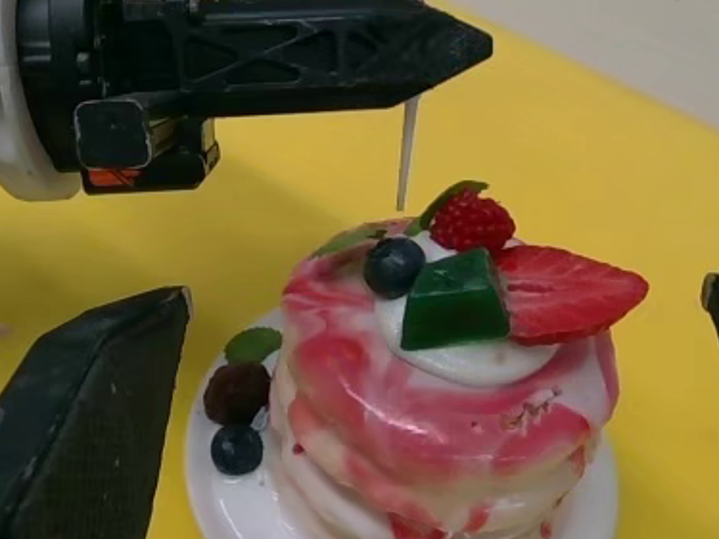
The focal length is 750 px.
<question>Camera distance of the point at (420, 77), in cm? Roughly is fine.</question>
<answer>16 cm.</answer>
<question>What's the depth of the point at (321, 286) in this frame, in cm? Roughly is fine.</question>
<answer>18 cm.</answer>
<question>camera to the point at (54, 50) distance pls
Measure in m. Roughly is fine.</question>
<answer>0.15 m.</answer>
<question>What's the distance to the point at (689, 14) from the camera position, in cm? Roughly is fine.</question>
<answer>56 cm.</answer>
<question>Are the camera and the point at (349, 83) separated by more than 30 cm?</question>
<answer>Nope.</answer>
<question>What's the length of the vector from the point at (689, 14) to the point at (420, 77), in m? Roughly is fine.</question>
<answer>0.49 m.</answer>
